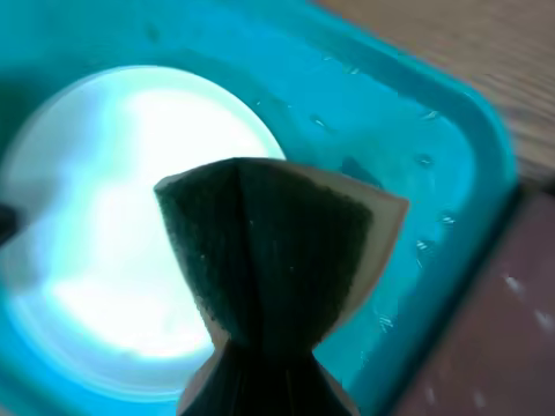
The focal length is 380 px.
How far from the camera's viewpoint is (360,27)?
22.2 cm

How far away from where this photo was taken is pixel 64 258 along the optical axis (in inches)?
9.62

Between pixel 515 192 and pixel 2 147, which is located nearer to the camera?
pixel 515 192

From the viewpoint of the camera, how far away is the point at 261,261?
0.079m

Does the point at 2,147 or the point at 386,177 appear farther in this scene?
the point at 2,147

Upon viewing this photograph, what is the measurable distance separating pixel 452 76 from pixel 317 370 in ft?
0.664

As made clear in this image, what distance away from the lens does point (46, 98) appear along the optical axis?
0.246m

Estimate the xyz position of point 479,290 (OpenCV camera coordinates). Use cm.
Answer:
(11.3, 4.6, 21.4)

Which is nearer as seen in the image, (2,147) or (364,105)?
(364,105)

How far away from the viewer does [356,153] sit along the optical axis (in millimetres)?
220

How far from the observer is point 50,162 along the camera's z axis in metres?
0.245

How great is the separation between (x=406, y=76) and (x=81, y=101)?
202mm

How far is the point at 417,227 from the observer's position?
8.51 inches

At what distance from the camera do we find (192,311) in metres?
0.232

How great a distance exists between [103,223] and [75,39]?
124mm

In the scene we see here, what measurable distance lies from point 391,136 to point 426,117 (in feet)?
0.072

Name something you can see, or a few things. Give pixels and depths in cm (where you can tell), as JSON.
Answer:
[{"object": "tray", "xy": [420, 150], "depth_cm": 21.6}, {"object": "plate", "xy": [118, 198], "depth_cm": 23.9}, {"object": "dark green sponge", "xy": [267, 250]}]

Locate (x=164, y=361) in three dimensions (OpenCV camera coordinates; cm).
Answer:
(-7.1, 9.7, 23.4)
